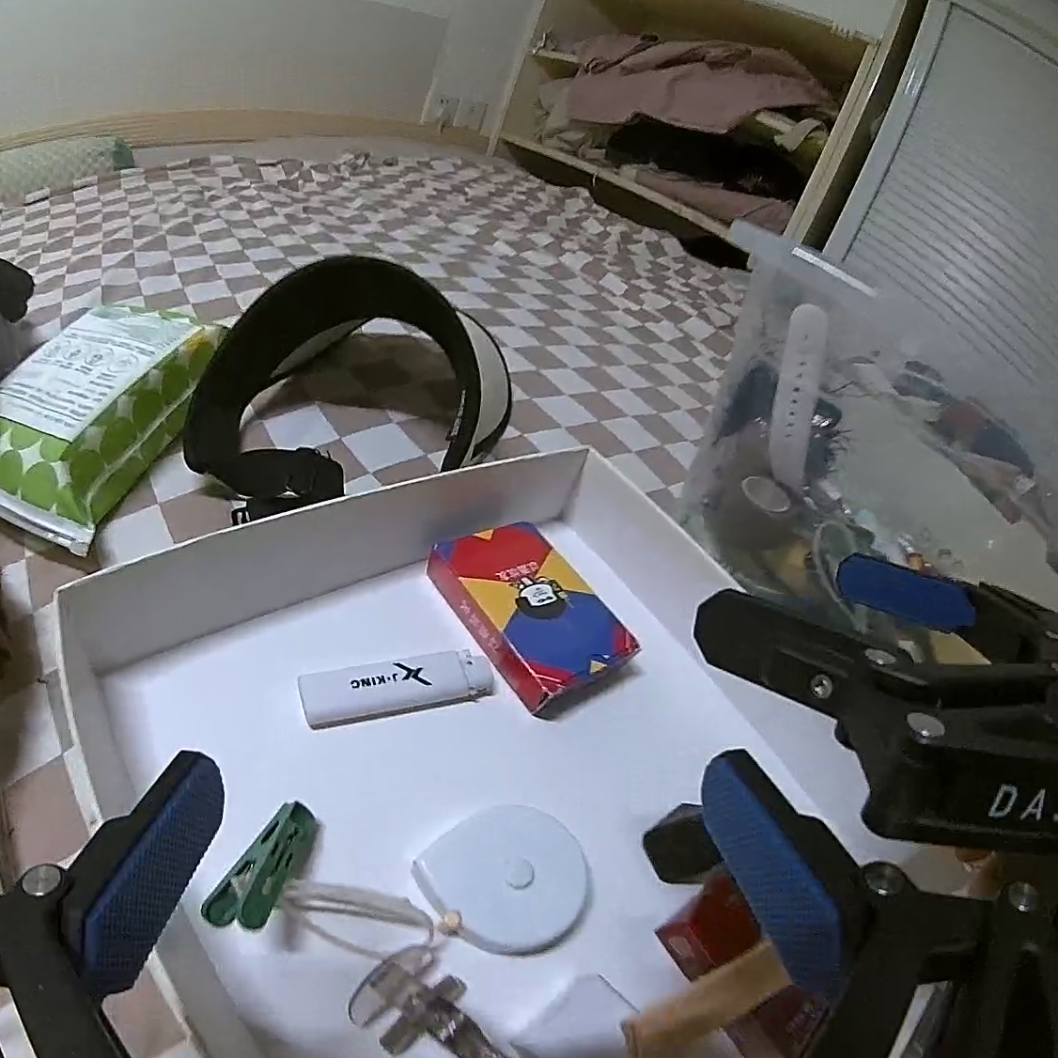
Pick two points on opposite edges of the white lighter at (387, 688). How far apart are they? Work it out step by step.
Physical size ≈ 7.9 cm
Endpoints: (300, 703), (491, 671)
Size in the image = √((491 − 300)² + (703 − 671)²) = 194 px
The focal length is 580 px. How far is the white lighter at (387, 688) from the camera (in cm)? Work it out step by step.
Distance = focal length × physical size ÷ size in the image = 580 × 7.9 ÷ 194 = 23.6 cm
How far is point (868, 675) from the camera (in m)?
0.090
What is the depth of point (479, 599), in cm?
24.9
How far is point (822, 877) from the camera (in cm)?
6.6
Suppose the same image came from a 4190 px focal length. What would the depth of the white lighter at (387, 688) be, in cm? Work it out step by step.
Distance = focal length × physical size ÷ size in the image = 4190 × 7.9 ÷ 194 = 170.6 cm
